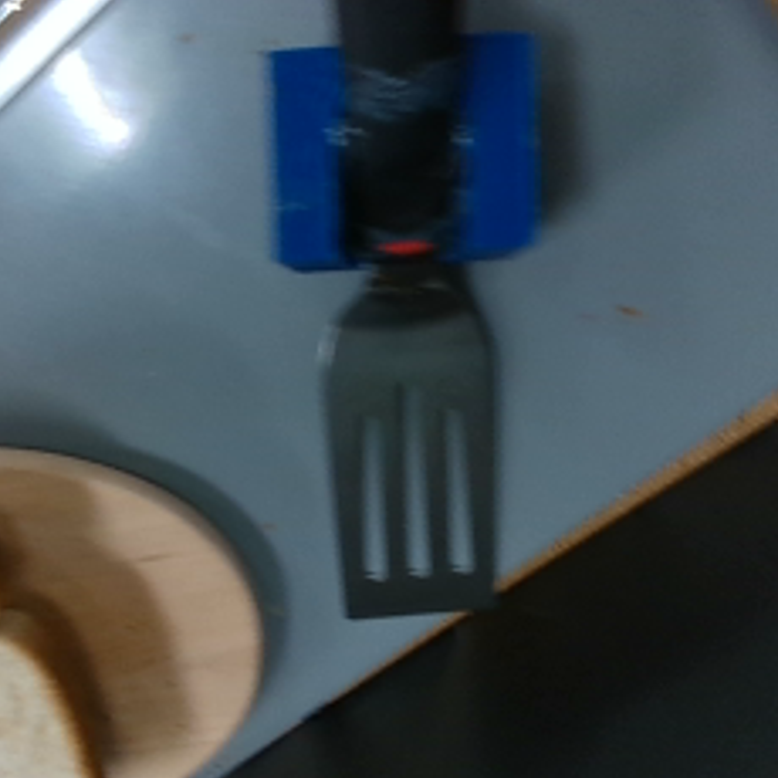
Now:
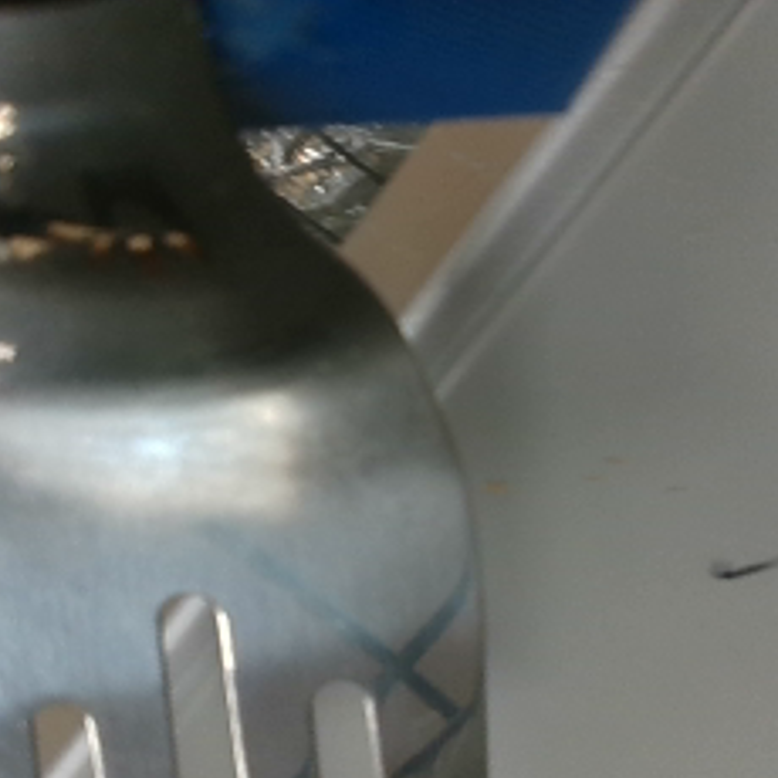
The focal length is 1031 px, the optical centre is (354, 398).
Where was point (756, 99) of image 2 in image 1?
out of view
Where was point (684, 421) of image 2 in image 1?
[306, 22]
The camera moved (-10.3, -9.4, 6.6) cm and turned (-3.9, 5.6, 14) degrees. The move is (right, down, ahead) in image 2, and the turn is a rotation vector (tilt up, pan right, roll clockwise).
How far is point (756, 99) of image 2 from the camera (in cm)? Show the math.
In image 1: out of view, so can't triangulate
Depth by eye ≈ 13.7 cm
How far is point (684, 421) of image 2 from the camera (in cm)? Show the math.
In image 1: (306, 22)
Lens distortion: small
With the camera's turn undone = (306, 22) rotated by (3.9, -5.6, -14) degrees = (100, -28)
Shift in x = 100 - 684 = -584 px
Pixels from centre = 100 - 354 = -254 px
Depth = (focal length * move right - pixels from centre * move ahead) / shift = (1031 * (-10.3) - (-254) * 6.6) / (-584) = (-10619.3 - (-1676.4)) / (-584) = -8942.9 / (-584) = 15.3 cm
